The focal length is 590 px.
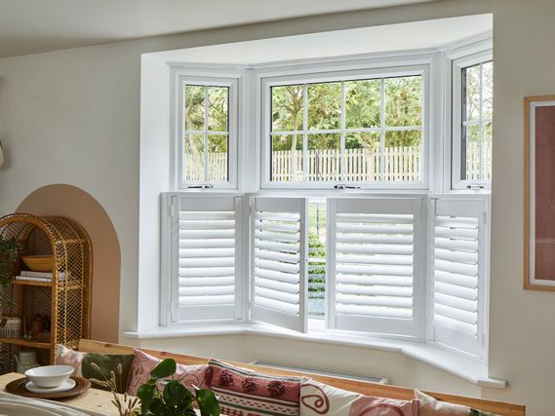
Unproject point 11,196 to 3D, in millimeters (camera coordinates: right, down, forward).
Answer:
(-1924, -85, 4280)

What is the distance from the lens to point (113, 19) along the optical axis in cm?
339

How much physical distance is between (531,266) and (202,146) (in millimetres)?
2234

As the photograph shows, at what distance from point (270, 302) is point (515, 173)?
5.71 feet

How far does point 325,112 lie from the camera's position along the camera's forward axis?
12.8 feet

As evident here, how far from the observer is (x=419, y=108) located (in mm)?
3631

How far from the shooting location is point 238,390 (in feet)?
8.27

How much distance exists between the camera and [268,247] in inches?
151

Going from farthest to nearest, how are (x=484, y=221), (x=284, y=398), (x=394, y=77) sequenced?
(x=394, y=77) > (x=484, y=221) > (x=284, y=398)

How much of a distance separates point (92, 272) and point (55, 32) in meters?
1.55

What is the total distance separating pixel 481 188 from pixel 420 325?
88cm

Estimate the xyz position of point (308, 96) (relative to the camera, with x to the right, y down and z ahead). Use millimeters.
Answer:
(207, -737, 3943)

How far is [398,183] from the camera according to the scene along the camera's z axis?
3.66 m

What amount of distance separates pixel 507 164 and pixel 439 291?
0.88 m

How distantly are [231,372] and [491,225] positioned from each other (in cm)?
143

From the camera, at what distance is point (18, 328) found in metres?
3.95

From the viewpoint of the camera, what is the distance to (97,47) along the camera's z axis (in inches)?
155

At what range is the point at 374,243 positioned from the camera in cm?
355

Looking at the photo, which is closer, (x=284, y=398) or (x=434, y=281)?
(x=284, y=398)

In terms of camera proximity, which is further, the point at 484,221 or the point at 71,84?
the point at 71,84

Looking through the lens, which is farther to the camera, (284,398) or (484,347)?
(484,347)

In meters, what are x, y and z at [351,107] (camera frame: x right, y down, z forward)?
(0.48, -0.64, 3.82)

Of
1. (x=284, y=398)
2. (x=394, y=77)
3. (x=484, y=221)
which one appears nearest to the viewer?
(x=284, y=398)
